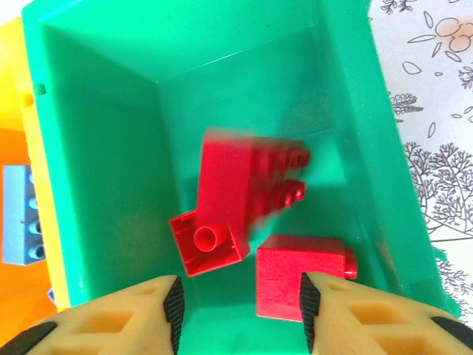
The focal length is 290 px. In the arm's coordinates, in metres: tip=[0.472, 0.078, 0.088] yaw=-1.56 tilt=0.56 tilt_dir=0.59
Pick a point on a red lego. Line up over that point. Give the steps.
Red lego: at (284, 257)
Going straight down, the gripper lands at: (268, 258)
Error right in the image ≈ 0.007 m
Error up in the image ≈ 0.001 m
Image right, in the arm's axes = (cos(yaw), sin(yaw)) = (cos(-1.56), sin(-1.56)) = (0.011, -1.000)
Image up, in the arm's axes = (-sin(yaw), cos(yaw)) = (1.000, 0.011)
Move = error right * image right + error up * image up = 0.007 * (0.011, -1.000) + 0.001 * (1.000, 0.011) = (0.001, -0.007) m
New position = tip + move = (0.472, 0.078) + (0.001, -0.007) = (0.473, 0.071) m
Distance to move = sqrt(0.001^2 + (-0.007)^2) = 0.007 m
Lined up before the move (within 0.02 m)? 0.007 < 0.02, so yes
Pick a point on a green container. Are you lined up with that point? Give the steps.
Green container: at (134, 75)
Going straight down, the gripper lands at: (268, 258)
Error right in the image ≈ -0.075 m
Error up in the image ≈ 0.095 m
Image right, in the arm's axes = (cos(yaw), sin(yaw)) = (cos(-1.56), sin(-1.56)) = (0.011, -1.000)
Image up, in the arm's axes = (-sin(yaw), cos(yaw)) = (1.000, 0.011)
Move = error right * image right + error up * image up = -0.075 * (0.011, -1.000) + 0.095 * (1.000, 0.011) = (0.094, 0.076) m
New position = tip + move = (0.472, 0.078) + (0.094, 0.076) = (0.566, 0.154) m
Distance to move = sqrt(0.094^2 + 0.076^2) = 0.121 m
Lined up (within 0.02 m)? 0.121 >= 0.02, so no
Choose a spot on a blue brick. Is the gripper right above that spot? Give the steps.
Blue brick: at (22, 243)
Going straight down, the gripper lands at: (268, 258)
Error right in the image ≈ -0.157 m
Error up in the image ≈ 0.000 m
Image right, in the arm's axes = (cos(yaw), sin(yaw)) = (cos(-1.56), sin(-1.56)) = (0.011, -1.000)
Image up, in the arm's axes = (-sin(yaw), cos(yaw)) = (1.000, 0.011)
Move = error right * image right + error up * image up = -0.157 * (0.011, -1.000) + 0.000 * (1.000, 0.011) = (-0.002, 0.157) m
New position = tip + move = (0.472, 0.078) + (-0.002, 0.157) = (0.470, 0.235) m
Distance to move = sqrt((-0.002)^2 + 0.157^2) = 0.157 m
Lined up (within 0.02 m)? 0.157 >= 0.02, so no
